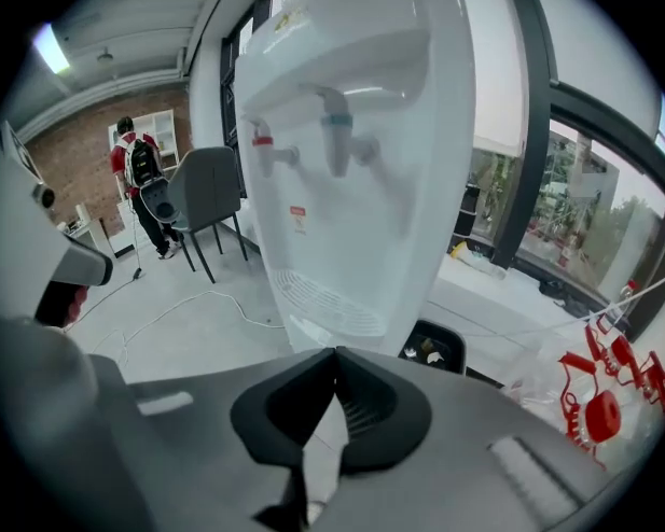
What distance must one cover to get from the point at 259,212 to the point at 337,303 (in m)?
0.203

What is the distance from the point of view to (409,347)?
1.546 feet

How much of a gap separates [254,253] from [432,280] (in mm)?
1453

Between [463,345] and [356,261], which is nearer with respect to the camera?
[356,261]

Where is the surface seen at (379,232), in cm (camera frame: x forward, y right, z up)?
(16.8, 5.1, 3.6)

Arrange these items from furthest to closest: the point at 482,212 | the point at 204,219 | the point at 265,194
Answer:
the point at 204,219 → the point at 482,212 → the point at 265,194

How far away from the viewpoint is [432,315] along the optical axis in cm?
48.0

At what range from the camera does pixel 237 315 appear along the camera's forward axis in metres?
0.807

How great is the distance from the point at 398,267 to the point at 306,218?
147 mm

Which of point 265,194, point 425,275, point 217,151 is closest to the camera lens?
point 425,275

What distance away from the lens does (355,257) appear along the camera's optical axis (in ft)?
0.683

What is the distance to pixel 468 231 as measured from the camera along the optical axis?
1.519 feet

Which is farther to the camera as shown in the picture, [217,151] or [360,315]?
[217,151]

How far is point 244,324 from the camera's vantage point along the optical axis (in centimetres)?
75.4

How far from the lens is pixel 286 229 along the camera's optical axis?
0.278 metres

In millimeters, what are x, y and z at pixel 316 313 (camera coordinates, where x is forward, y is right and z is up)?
(238, -24, -72)

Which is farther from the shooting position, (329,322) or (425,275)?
(329,322)

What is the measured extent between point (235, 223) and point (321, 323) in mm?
1190

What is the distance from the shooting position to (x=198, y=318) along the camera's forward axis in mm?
769

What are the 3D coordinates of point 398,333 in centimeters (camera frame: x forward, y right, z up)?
(18.4, 8.1, -8.3)

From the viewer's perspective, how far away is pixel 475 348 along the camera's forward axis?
40.2 cm

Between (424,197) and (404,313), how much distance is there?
0.120 m

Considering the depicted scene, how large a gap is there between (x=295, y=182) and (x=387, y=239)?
15.2 cm
